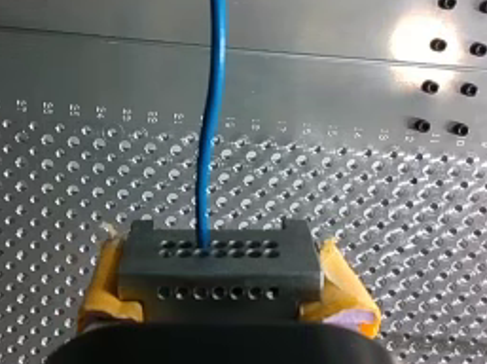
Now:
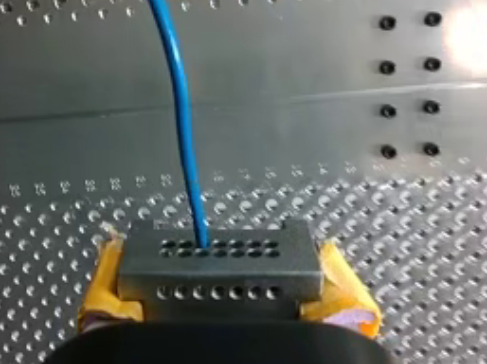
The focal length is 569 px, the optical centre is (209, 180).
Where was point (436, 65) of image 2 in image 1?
[483, 51]
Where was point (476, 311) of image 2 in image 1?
[466, 285]
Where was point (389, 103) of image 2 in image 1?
[433, 79]
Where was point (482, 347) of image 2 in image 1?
[464, 318]
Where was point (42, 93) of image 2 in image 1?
[95, 12]
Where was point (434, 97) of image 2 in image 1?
[474, 81]
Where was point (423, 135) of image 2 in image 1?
[457, 115]
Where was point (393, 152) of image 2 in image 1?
[426, 127]
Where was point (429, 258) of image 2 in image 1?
[435, 230]
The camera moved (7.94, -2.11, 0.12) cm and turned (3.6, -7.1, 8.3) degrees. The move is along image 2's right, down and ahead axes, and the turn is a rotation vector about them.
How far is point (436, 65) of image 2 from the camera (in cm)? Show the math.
Match in image 1: (483, 51)
Lens distortion: small
Without the rotation = (483, 51) rotated by (-3.6, 7.1, -8.3) degrees = (550, 35)
Shift in x = 550 - 436 = 114 px
Pixels from centre = 550 - 209 = 341 px
Depth = (focal length × move right - pixels from centre × move ahead) / shift = (569 × 7.94 - 341 × 0.12) / 114 = (4517.86 - 40.92) / 114 = 4476.94 / 114 = 39.3 cm
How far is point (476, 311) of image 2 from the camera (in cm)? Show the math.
Match in image 1: (466, 285)
Lens distortion: small
Without the rotation = (466, 285) rotated by (-3.6, 7.1, -8.3) degrees = (577, 284)
Shift in x = 577 - 476 = 101 px
Pixels from centre = 577 - 209 = 368 px
Depth = (focal length × move right - pixels from centre × move ahead) / shift = (569 × 7.94 - 368 × 0.12) / 101 = (4517.86 - 44.16) / 101 = 4473.7 / 101 = 44.3 cm
